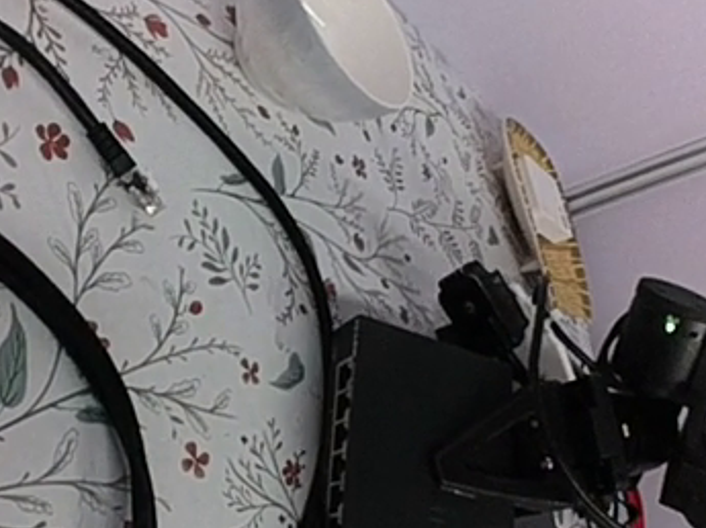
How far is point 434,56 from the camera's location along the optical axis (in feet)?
2.22

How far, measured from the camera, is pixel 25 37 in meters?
0.25

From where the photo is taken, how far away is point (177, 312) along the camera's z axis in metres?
0.28

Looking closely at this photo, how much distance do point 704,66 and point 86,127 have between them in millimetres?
712

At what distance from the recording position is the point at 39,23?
10.32 inches

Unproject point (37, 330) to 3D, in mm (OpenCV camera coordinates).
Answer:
(-107, 21, 219)

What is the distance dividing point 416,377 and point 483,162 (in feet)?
1.32

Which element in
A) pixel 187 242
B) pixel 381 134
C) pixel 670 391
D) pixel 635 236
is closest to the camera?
pixel 187 242

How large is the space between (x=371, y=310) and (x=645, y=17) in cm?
47.6

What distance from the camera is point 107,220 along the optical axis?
262 millimetres

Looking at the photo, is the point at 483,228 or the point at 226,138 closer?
the point at 226,138

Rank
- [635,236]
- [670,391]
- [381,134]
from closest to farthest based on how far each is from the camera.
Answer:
[670,391]
[381,134]
[635,236]

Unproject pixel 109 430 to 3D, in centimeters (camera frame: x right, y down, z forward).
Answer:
(-8.6, 5.8, 23.0)

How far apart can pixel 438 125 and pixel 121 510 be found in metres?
0.47

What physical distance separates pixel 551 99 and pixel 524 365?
19.21 inches

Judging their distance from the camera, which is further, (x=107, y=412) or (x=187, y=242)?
(x=187, y=242)

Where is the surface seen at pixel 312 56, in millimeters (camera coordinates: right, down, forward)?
(-19, -101, 328)

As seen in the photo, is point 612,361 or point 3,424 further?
point 612,361

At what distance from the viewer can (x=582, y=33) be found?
26.61 inches

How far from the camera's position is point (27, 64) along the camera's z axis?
25.0 centimetres

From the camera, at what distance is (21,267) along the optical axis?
21.1cm

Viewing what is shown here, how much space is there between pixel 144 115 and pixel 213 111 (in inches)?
2.00

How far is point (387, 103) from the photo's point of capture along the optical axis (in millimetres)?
361
